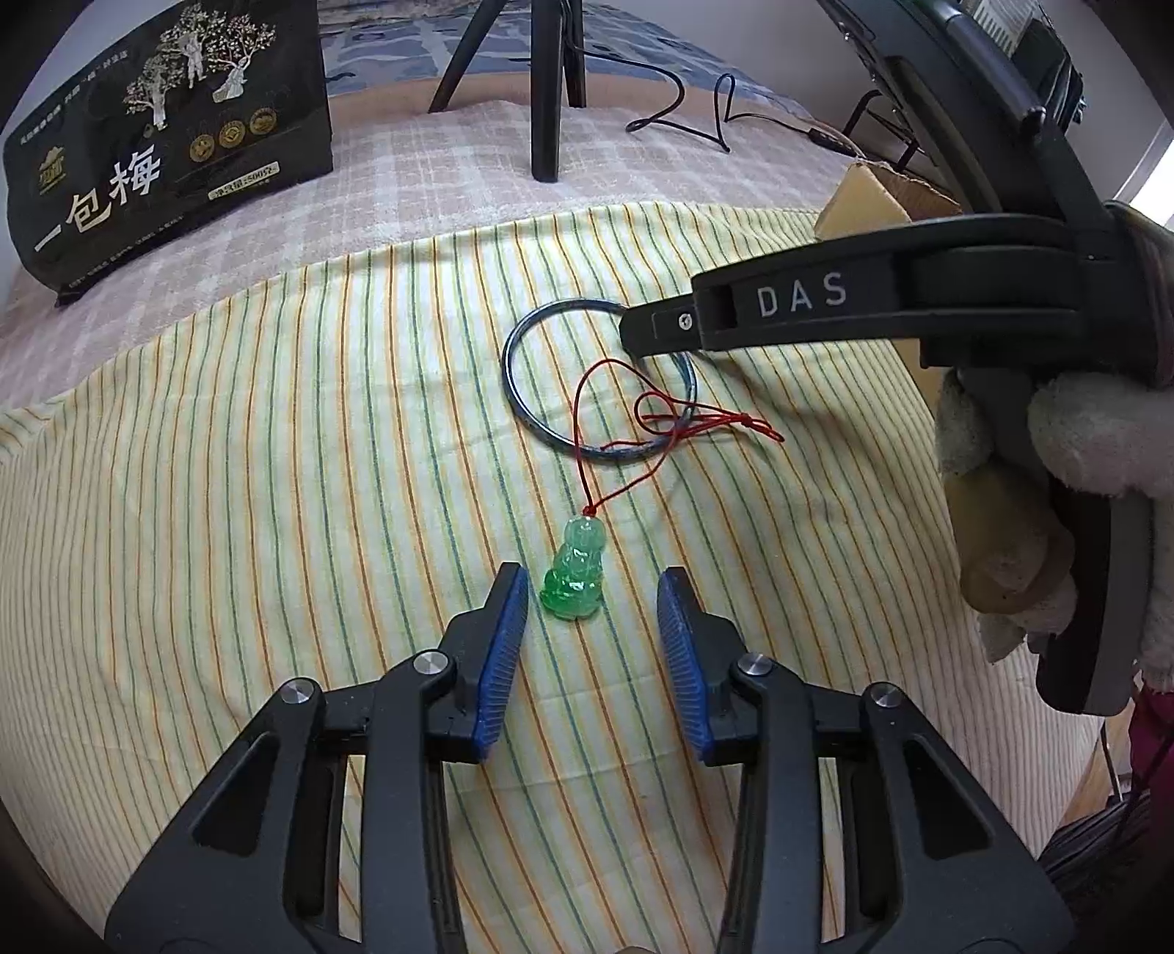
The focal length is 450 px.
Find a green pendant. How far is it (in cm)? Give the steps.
Location: (572, 584)
Endpoints: (569, 619), (575, 517)
Size in pixels = sqrt((575 - 569)**2 + (619 - 517)**2) = 102 px
Actual size ~ 3.0 cm
Distance from the camera = focal length * actual size / size in pixels = 450 * 3.0 / 102 = 13.2 cm
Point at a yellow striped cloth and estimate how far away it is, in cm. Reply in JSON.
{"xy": [283, 488], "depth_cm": 11.8}
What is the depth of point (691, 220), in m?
0.205
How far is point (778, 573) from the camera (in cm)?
13.8
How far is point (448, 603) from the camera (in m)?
0.117
